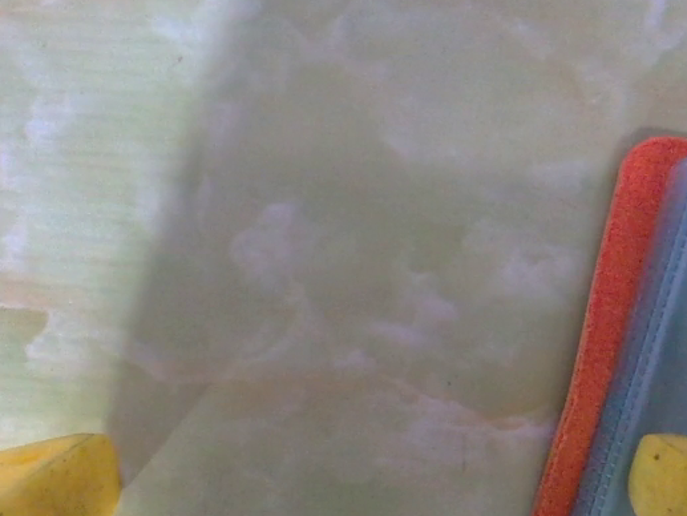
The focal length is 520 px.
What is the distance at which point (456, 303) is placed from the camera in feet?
0.32

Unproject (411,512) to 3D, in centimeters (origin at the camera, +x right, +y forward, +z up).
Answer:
(1.3, 9.7, -4.8)

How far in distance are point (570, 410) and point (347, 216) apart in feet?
0.18

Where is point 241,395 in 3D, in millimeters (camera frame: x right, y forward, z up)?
(-19, 96, -25)

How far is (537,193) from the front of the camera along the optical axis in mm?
96

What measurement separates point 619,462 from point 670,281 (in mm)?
35

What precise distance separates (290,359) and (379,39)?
6.1 cm

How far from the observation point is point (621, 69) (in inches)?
3.76

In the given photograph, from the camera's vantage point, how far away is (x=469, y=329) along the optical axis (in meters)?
0.10

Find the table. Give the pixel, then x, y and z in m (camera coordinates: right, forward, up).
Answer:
(340, 212), at (0.000, 0.095, 0.008)

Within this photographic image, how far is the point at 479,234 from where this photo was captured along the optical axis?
3.78 inches

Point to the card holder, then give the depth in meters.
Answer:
[599,385], 0.095 meters

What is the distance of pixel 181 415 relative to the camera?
0.10m

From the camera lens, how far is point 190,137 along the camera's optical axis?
95 mm

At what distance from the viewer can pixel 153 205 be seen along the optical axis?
0.312 feet

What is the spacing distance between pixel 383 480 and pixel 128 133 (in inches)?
3.10
